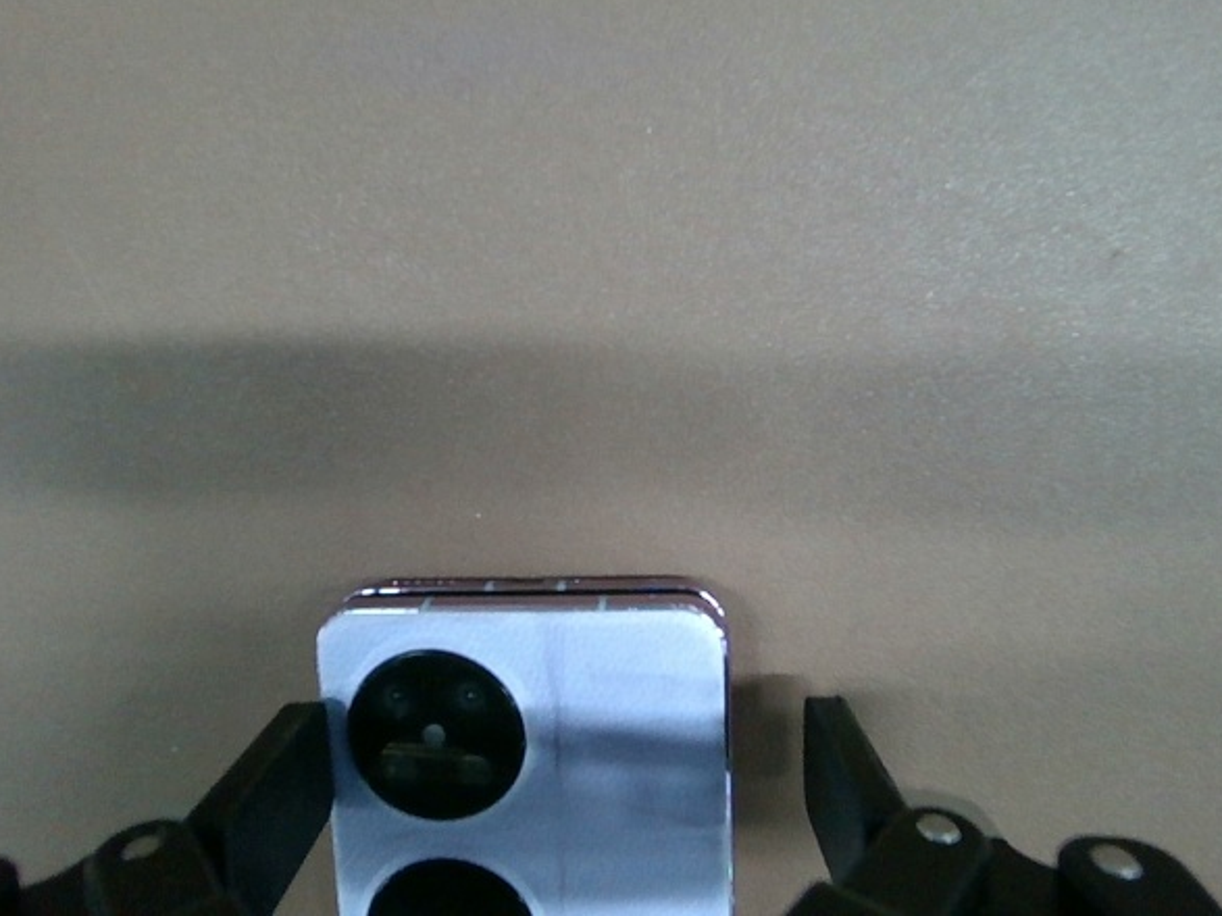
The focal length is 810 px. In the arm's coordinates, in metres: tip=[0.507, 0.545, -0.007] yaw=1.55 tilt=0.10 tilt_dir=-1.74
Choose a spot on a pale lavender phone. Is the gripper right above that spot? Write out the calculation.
Pale lavender phone: at (577, 717)
Spot straight below the gripper: (568, 712)
Gap right in the picture ≈ 0.006 m
Gap up in the picture ≈ 0.011 m
Picture right, in the arm's axes = (cos(yaw), sin(yaw)) = (cos(1.55), sin(1.55)) = (0.021, 1.000)
Picture up, in the arm's axes = (-sin(yaw), cos(yaw)) = (-1.000, 0.021)
Move = gap right × picture right + gap up × picture up = 0.006 × (0.021, 1.000) + 0.011 × (-1.000, 0.021) = (-0.011, 0.006) m
Goal = tip + move = (0.507, 0.545) + (-0.011, 0.006) = (0.496, 0.551) m
Length of the move = √((-0.011)² + 0.006²) = 0.013 m
Lined up (within 0.02 m)? 0.013 < 0.02, so yes
